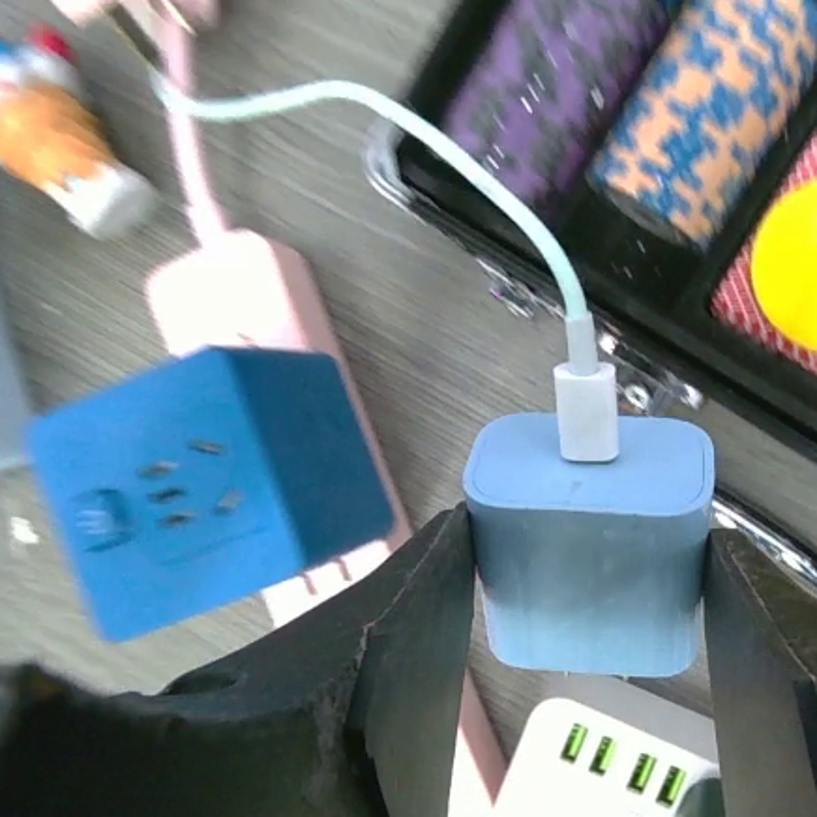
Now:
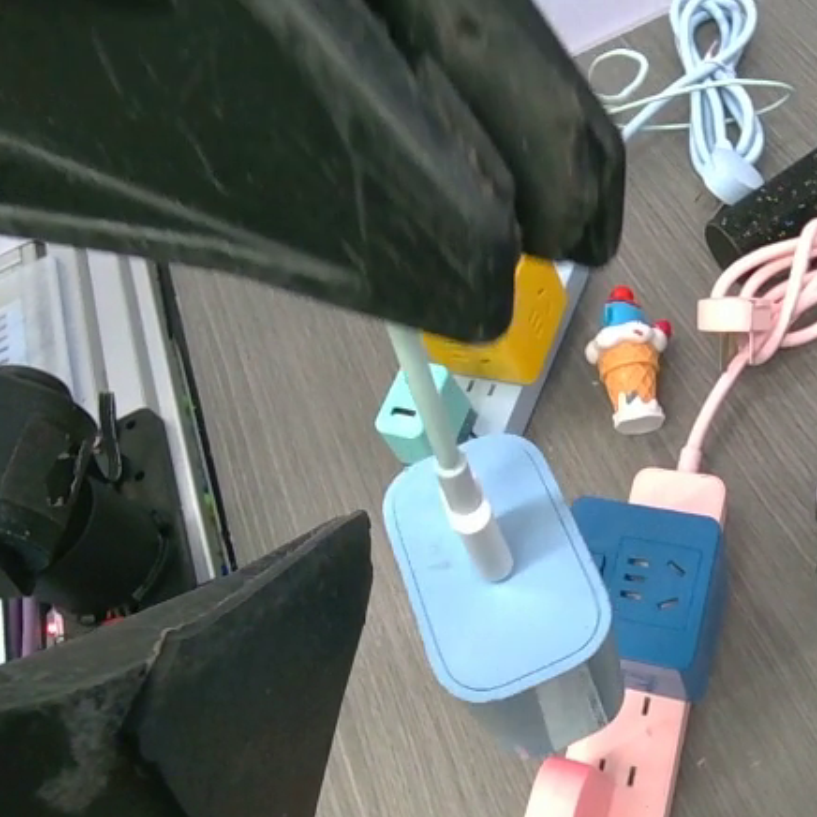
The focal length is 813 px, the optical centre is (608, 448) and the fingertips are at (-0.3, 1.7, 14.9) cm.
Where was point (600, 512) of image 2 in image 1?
[75, 427]
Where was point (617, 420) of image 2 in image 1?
[85, 225]
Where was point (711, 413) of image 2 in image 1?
[191, 139]
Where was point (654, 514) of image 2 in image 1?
[140, 385]
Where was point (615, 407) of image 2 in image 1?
[65, 209]
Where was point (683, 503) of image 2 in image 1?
[235, 289]
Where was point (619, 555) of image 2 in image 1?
[130, 477]
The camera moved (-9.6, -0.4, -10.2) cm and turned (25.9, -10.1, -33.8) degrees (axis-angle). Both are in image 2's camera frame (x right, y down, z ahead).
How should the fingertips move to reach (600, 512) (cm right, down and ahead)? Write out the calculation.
Same point in image 1: (75, 427)
Lens distortion: small
With the camera's turn undone = (75, 427) rotated by (-25.9, 10.1, 33.8) degrees = (241, 534)
Parallax in x = 241 - 600 = -359 px
Pixels from centre = 241 - 608 = -367 px
Depth = (focal length * move right - pixels from centre * move ahead) / parallax = (813 * (-9.6) - (-367) * (-10.2)) / (-359) = (-7804.8 - 3743.4) / (-359) = -11548.2 / (-359) = 32.2 cm
Right of the camera = (x - centre x) * depth / focal length = (600 - 608) * 32.2 / 813 = -0.3 cm
Down from the camera = (y - centre y) * depth / focal length = (512 - 448) * 32.2 / 813 = 2.5 cm
From the fingertips = (right, down, depth) - fingertips = (-0.3, 2.5, 32.2) - (-0.3, 1.7, 14.9) = (0.0, 0.8, 17.3) cm
Would closing now pinch that exact spot? no
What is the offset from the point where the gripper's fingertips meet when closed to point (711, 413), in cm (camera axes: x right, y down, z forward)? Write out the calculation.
Same point in image 1: (191, 139)
Lens distortion: small
With the camera's turn undone = (191, 139) rotated by (-25.9, 10.1, 33.8) degrees = (490, 395)
Parallax in x = 490 - 711 = -221 px
Pixels from centre = 490 - 608 = -118 px
Depth = (focal length * move right - pixels from centre * move ahead) / parallax = (813 * (-9.6) - (-118) * (-10.2)) / (-221) = (-7804.8 - 1203.6) / (-221) = -9008.4 / (-221) = 40.8 cm
Right of the camera = (x - centre x) * depth / focal length = (711 - 608) * 40.8 / 813 = 5.2 cm
Down from the camera = (y - centre y) * depth / focal length = (413 - 448) * 40.8 / 813 = -1.8 cm
From the fingertips = (right, down, depth) - fingertips = (5.2, -1.8, 40.8) - (-0.3, 1.7, 14.9) = (5.5, -3.5, 25.9) cm
Would closing now pinch that exact spot? no
